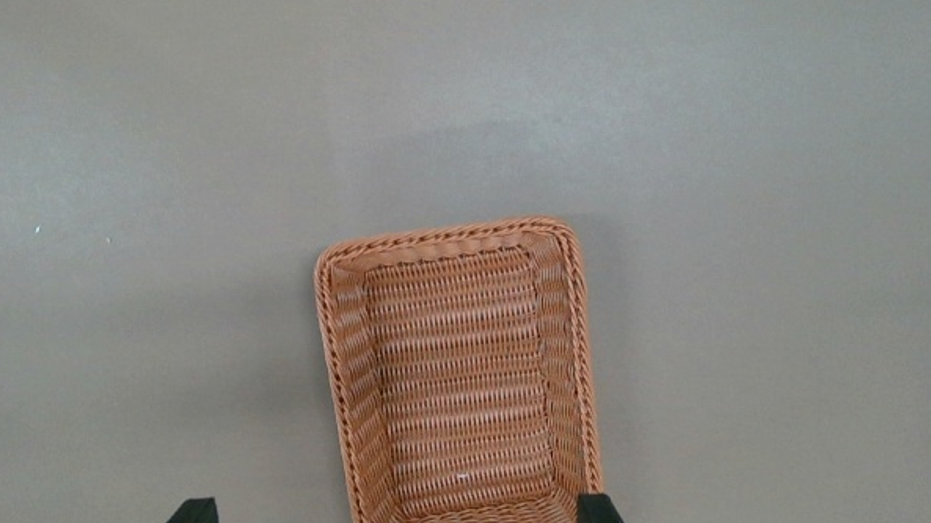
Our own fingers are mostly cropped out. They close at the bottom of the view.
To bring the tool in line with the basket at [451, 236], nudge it right.
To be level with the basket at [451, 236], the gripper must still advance 41.6 cm.
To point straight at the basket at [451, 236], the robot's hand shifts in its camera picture up.
